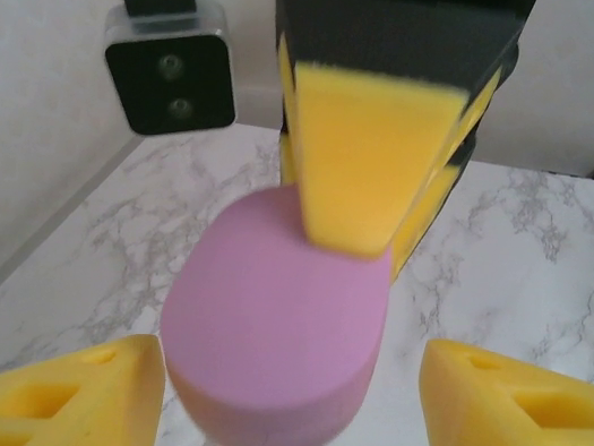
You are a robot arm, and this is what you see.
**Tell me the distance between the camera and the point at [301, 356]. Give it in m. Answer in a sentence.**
Seen from the camera, the point at [301, 356] lies at a depth of 0.068 m.

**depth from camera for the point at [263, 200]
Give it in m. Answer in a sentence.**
The point at [263, 200] has a depth from the camera of 0.100 m.

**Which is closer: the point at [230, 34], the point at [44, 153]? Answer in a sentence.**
Of the point at [44, 153] and the point at [230, 34], the one nearer the lens is the point at [230, 34].

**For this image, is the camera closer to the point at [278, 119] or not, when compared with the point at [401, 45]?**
Nope

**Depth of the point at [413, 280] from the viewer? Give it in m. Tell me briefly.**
The point at [413, 280] sits 0.497 m from the camera.

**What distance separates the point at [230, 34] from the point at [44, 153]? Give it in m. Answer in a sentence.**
The Euclidean distance from the point at [230, 34] to the point at [44, 153] measures 0.514 m.

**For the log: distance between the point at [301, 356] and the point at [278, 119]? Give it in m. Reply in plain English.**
Straight-line distance, the point at [301, 356] to the point at [278, 119]: 0.741 m.

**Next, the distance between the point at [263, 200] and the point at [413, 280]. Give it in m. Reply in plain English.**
Straight-line distance, the point at [263, 200] to the point at [413, 280]: 0.426 m.

